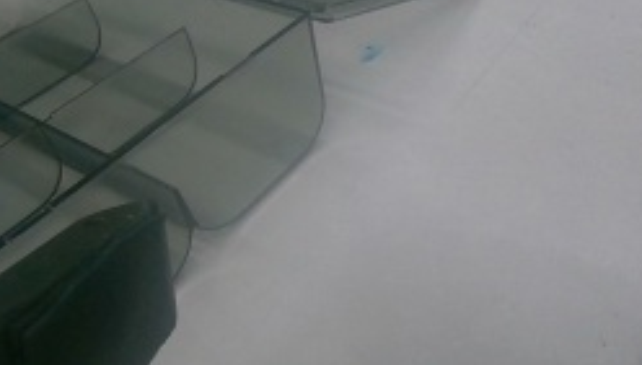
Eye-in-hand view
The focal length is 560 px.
distance from the box near x=252, y=128 to the surface at x=107, y=221 is roughly 87 millimeters
distance from the surface at x=1, y=37 to the surface at x=563, y=353 is roughly 276 millimeters
distance from the surface at x=547, y=363 to the surface at x=462, y=122 is roughly 89 millimeters
distance from the surface at x=374, y=350 to the surface at x=208, y=306 is roughly 46 millimeters
Comparing how far the surface at x=462, y=122 and the surface at x=1, y=37 are from the camera, the farther is the surface at x=1, y=37.
